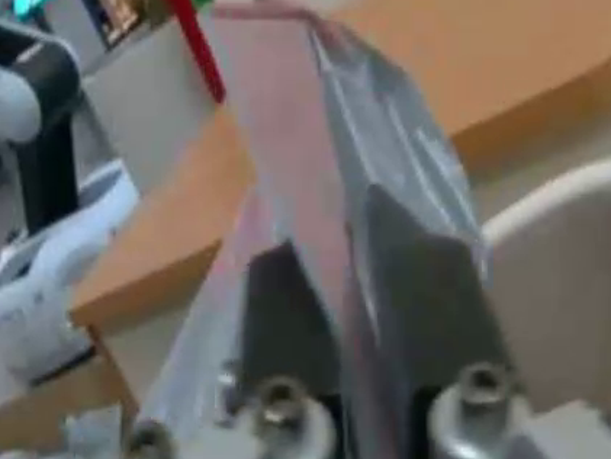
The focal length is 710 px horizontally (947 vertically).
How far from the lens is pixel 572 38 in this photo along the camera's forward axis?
13.00 inches

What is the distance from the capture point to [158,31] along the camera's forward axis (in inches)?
43.02

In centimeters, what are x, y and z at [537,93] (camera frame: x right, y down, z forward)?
(10.2, -4.5, 31.3)

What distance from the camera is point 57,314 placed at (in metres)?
1.744

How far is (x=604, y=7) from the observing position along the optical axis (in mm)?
331

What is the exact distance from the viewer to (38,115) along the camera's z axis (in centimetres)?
178.7

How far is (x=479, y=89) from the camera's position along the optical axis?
0.353 m

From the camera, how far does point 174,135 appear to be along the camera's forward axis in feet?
3.712

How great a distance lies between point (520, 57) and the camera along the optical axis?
35.1cm

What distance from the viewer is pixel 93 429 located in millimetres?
1053

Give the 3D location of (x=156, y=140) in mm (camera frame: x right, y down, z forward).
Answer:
(-243, -110, 1147)
